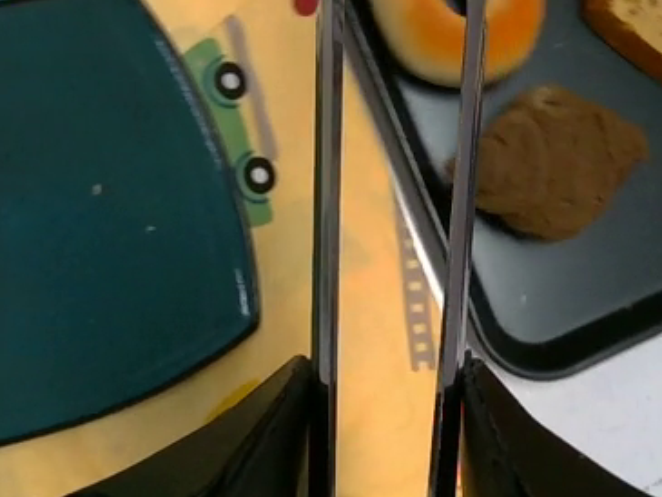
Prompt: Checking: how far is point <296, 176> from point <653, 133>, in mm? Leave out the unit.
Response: 190

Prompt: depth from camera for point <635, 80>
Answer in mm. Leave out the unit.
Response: 366

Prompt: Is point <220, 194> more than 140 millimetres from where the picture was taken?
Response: yes

